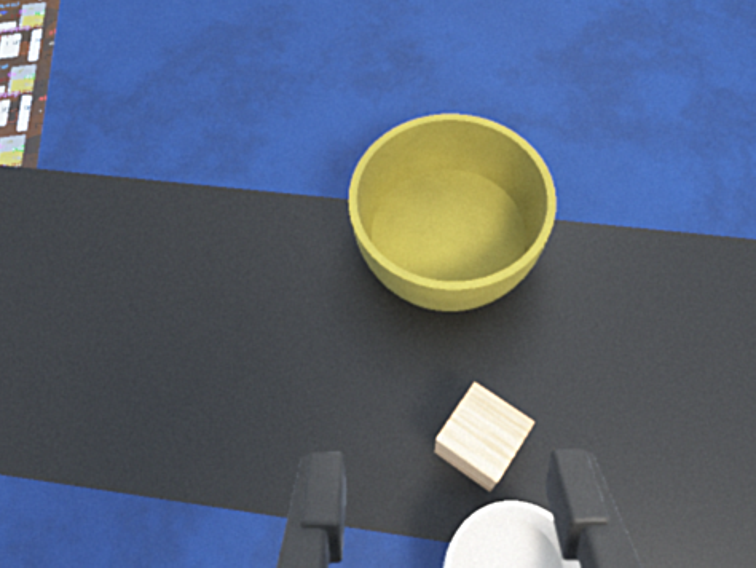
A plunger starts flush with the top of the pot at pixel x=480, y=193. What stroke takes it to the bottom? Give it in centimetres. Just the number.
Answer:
4.4
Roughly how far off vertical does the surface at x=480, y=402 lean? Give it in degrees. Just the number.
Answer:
90
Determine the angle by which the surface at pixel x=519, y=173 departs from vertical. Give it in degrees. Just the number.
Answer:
6
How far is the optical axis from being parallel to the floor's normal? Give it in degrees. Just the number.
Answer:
25
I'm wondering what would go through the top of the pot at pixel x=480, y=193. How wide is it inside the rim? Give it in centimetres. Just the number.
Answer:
10.8
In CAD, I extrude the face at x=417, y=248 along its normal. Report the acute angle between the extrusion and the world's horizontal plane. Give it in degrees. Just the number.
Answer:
90
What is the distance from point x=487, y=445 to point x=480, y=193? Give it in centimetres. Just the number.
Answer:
16.7
